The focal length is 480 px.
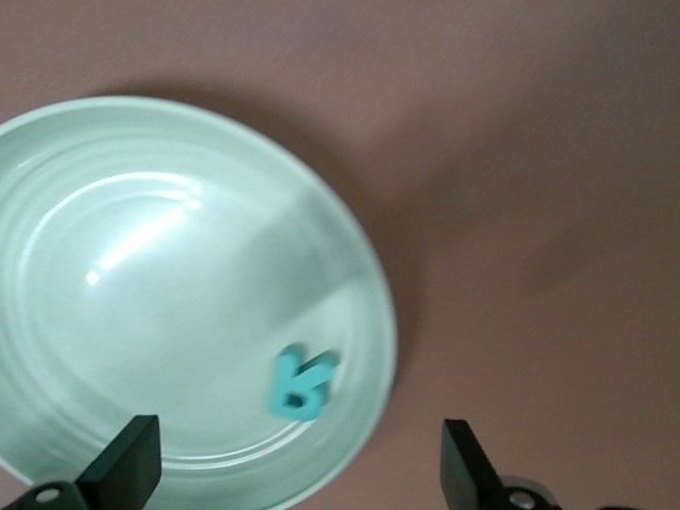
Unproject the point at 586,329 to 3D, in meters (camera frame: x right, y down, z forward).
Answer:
(0.113, 0.034, 0.219)

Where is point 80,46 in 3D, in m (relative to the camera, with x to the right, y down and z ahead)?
(-0.099, -0.080, 0.181)

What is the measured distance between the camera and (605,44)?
0.18m

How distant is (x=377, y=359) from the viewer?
19.9cm

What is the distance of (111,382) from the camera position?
22.7 centimetres

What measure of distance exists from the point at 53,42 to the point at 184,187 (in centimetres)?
7.2

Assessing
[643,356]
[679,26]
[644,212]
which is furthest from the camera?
[643,356]

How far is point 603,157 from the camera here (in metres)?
0.19

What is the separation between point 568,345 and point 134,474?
0.618 ft

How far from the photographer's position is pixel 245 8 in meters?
0.18

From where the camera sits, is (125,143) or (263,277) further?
(263,277)

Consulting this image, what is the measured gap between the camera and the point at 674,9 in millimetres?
176

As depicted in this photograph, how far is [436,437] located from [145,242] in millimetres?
169

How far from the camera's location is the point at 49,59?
18.3 cm

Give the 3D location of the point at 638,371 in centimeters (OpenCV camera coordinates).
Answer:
(14.2, 5.5, 22.6)

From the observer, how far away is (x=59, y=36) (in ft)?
0.59

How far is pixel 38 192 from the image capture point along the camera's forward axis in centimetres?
19.3

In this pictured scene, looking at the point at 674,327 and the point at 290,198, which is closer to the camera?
the point at 290,198

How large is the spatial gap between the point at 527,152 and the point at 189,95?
0.14m

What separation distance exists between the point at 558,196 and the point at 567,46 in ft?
0.19

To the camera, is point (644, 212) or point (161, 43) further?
point (644, 212)

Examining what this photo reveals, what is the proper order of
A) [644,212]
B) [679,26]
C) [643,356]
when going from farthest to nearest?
[643,356]
[644,212]
[679,26]

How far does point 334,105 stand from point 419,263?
75 millimetres
